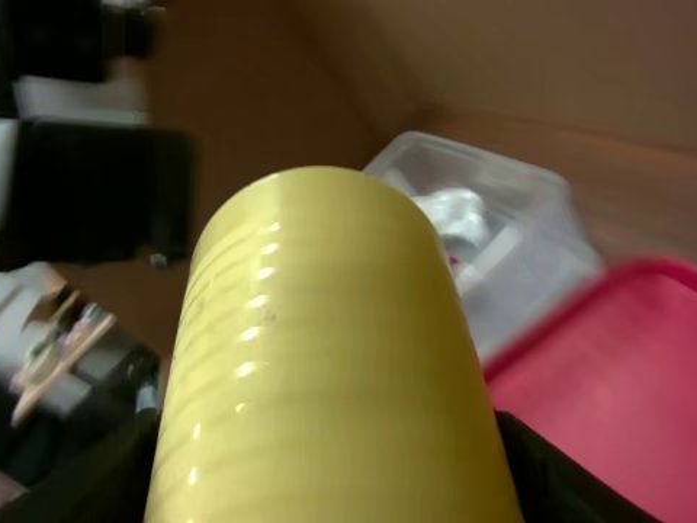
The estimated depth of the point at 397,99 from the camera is 0.95 m.
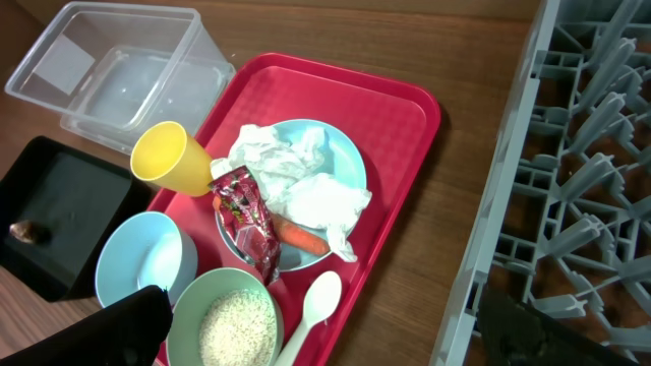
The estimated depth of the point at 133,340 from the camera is 0.08 m.
